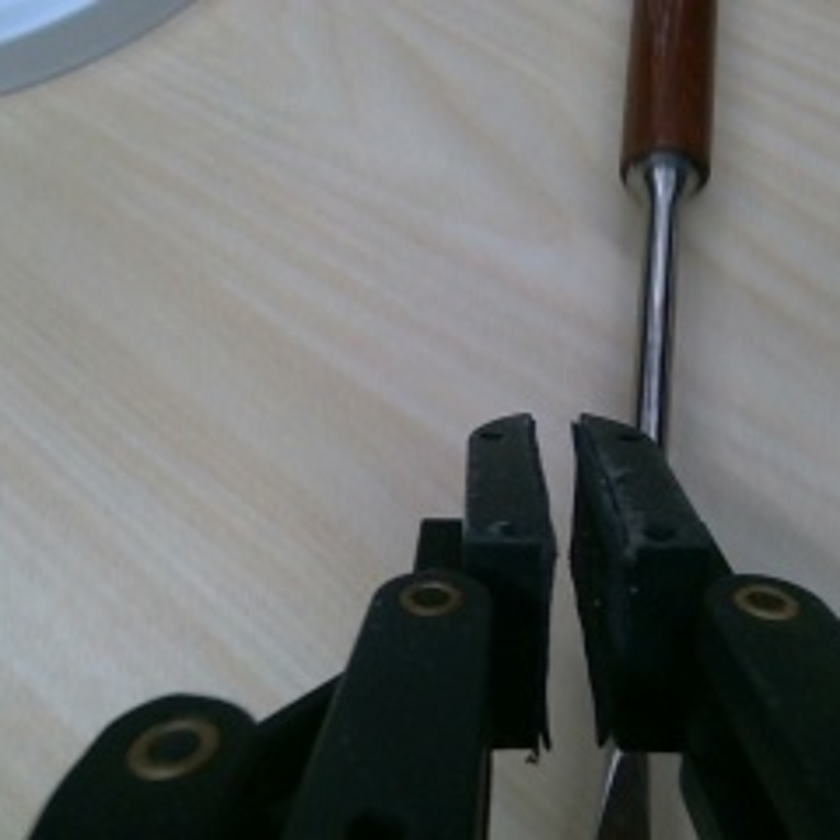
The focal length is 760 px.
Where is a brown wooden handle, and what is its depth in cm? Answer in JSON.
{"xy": [673, 40], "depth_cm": 15.2}
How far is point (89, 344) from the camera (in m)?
0.157
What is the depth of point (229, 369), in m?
0.154
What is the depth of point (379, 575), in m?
0.139
